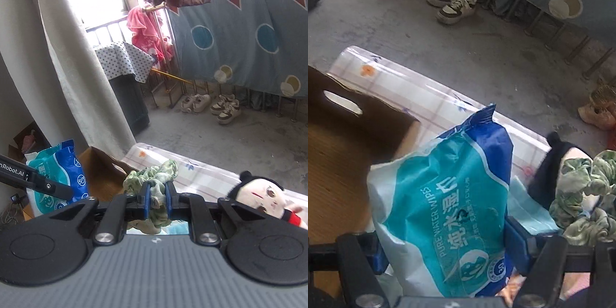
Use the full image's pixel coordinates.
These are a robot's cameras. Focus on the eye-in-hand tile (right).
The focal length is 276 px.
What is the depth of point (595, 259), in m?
0.082
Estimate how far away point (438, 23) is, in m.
1.270
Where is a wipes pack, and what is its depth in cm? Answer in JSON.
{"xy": [445, 216], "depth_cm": 11.8}
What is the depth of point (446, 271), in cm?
11.7
